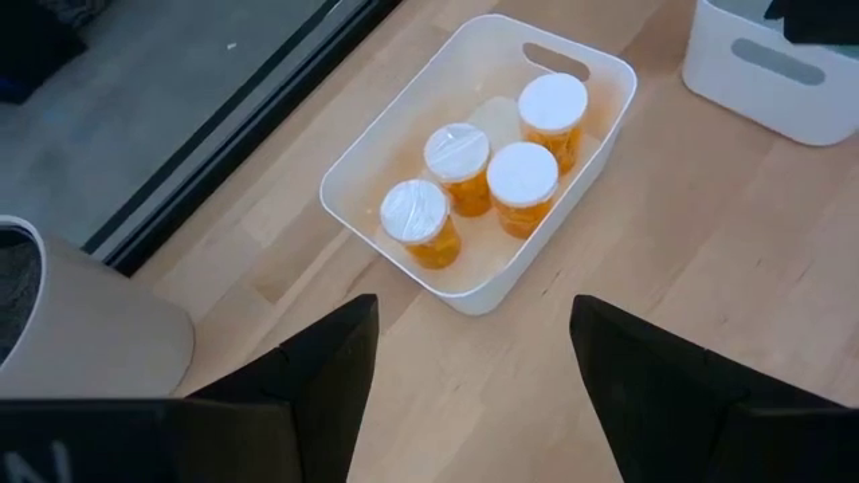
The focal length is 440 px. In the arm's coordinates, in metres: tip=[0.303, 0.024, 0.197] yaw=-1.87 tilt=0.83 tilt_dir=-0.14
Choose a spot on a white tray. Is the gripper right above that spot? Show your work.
White tray: pixel (473, 79)
Where the gripper would land: (504, 413)
Offset right in the image ≈ -0.005 m
Offset up in the image ≈ 0.262 m
Image right, in the arm's axes = (cos(yaw), sin(yaw)) = (cos(-1.87), sin(-1.87)) = (-0.295, -0.956)
Image up, in the arm's axes = (-sin(yaw), cos(yaw)) = (0.956, -0.295)
Move = offset right × image right + offset up × image up = -0.005 × (-0.295, -0.956) + 0.262 × (0.956, -0.295) = (0.252, -0.073) m
Goal = tip + move = (0.303, 0.024) + (0.252, -0.073) = (0.555, -0.049) m
Distance to move = √(0.252² + (-0.073)²) = 0.262 m
Lined up (within 0.02 m)? 0.262 ≥ 0.02, so no
